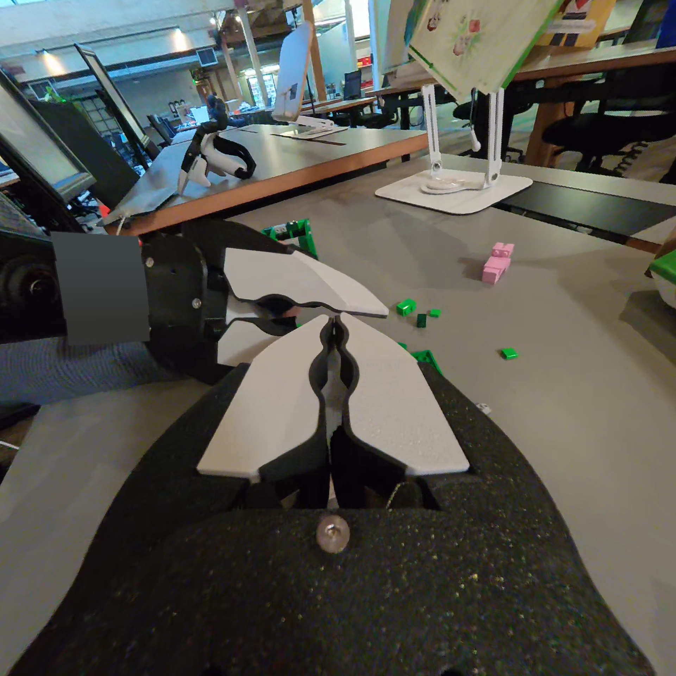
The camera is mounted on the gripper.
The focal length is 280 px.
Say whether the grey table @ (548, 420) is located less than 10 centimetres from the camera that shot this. nope
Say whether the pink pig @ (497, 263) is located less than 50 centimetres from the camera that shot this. yep
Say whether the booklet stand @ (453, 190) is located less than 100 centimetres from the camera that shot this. yep
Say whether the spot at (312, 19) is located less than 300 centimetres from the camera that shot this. nope
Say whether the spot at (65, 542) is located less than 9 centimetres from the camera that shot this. nope
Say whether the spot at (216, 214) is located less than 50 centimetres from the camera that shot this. nope
